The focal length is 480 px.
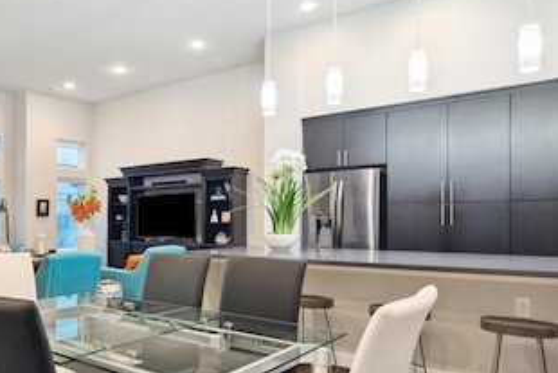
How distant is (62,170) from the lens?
8.24 m

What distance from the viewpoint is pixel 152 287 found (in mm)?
2841

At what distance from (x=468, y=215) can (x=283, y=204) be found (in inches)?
89.7

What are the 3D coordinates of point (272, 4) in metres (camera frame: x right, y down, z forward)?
(-0.13, -1.98, 5.51)

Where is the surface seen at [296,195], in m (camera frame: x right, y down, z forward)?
(0.09, 0.07, 3.70)

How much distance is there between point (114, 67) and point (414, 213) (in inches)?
186

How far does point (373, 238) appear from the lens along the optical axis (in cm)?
552

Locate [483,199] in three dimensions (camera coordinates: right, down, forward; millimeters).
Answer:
(1839, 141, 5132)

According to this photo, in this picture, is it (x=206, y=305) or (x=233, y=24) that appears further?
(x=233, y=24)

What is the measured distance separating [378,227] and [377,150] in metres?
0.83

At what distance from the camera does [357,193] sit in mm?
5563

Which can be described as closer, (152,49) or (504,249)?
(504,249)

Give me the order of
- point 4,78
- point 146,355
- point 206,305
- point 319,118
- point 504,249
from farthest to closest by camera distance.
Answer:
point 4,78 → point 319,118 → point 504,249 → point 206,305 → point 146,355

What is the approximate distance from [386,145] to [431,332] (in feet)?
7.87

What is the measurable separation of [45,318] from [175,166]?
17.6 feet

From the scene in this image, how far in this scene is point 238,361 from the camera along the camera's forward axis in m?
1.71

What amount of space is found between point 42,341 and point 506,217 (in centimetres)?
478

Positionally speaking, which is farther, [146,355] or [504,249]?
[504,249]

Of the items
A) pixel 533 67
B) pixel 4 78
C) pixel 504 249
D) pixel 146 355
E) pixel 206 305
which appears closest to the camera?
pixel 146 355

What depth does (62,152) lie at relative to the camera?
840cm

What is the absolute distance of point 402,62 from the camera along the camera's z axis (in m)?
5.64

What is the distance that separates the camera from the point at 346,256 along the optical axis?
3487 mm

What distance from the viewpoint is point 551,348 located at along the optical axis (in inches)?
132
